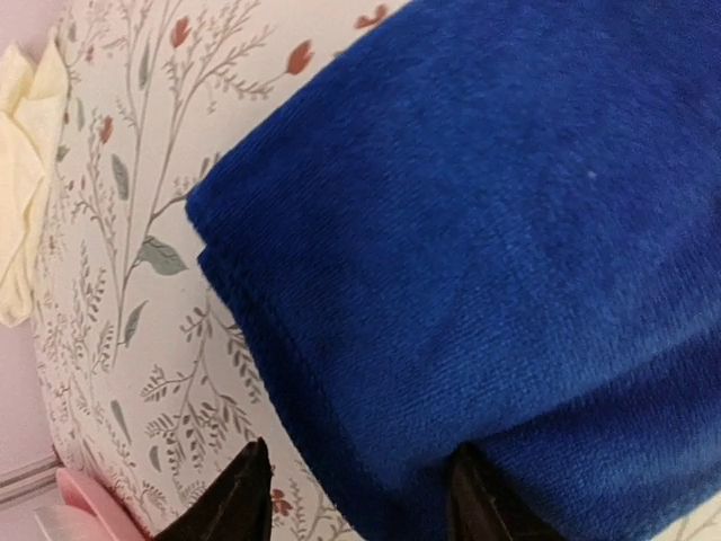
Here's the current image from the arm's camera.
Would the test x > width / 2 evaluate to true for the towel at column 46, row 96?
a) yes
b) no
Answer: b
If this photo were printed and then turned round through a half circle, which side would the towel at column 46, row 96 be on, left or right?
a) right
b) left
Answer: a
